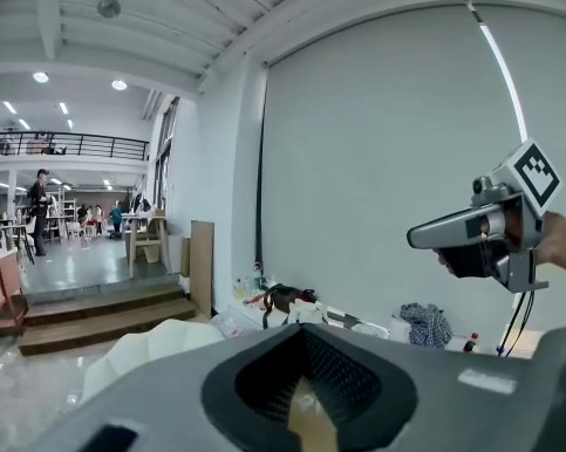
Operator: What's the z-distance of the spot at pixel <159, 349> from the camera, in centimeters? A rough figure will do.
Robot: The camera is 71 centimeters from the spot at pixel <159, 349>.
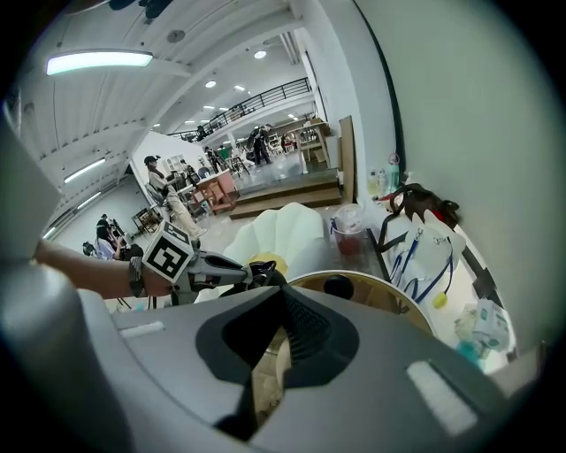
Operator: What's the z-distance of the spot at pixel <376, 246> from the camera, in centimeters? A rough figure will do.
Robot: The camera is 94 centimeters from the spot at pixel <376, 246>.
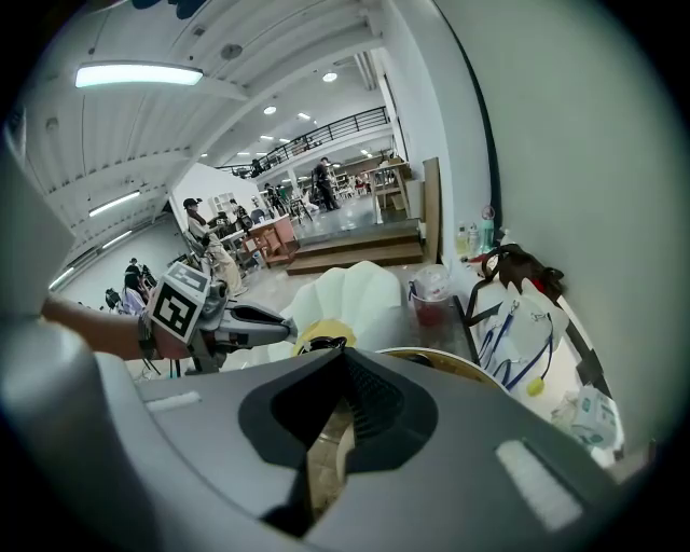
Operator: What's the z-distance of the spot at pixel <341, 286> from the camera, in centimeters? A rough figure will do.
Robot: The camera is 105 centimeters from the spot at pixel <341, 286>.
